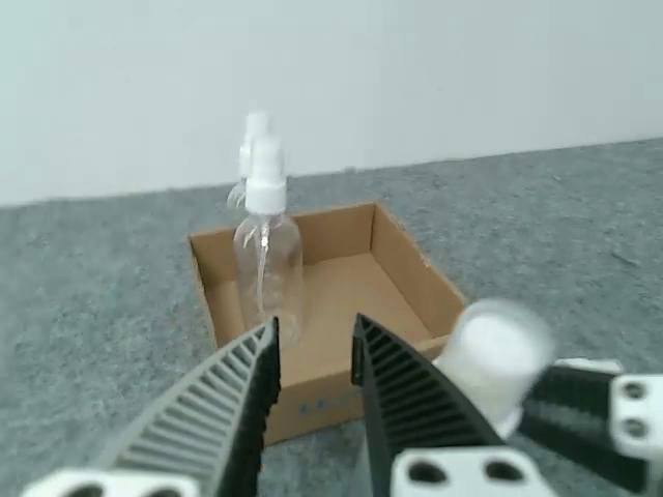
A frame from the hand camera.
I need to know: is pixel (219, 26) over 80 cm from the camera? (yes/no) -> No
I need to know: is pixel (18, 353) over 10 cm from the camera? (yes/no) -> Yes
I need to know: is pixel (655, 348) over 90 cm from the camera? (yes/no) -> No
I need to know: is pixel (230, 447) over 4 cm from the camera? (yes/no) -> Yes
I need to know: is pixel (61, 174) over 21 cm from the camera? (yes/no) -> Yes
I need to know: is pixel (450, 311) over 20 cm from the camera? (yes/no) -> Yes
